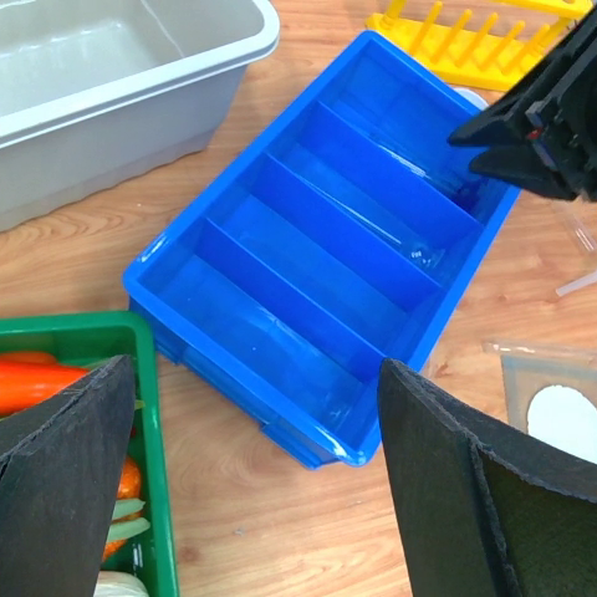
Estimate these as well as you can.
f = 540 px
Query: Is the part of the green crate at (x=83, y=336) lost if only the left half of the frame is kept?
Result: no
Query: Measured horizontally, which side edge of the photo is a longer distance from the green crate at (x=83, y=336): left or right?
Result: right
